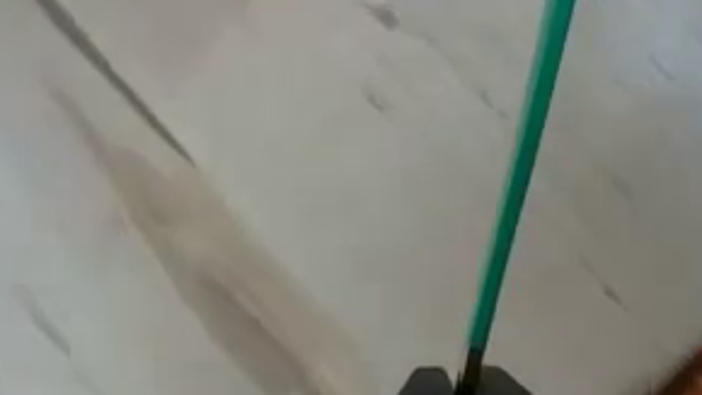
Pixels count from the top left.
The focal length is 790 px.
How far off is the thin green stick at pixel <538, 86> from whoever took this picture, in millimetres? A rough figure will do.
approximately 146 mm
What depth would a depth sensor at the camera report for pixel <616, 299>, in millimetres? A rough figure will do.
approximately 142 mm
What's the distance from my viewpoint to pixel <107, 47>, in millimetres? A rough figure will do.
approximately 176 mm
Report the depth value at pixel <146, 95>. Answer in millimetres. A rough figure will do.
approximately 173 mm
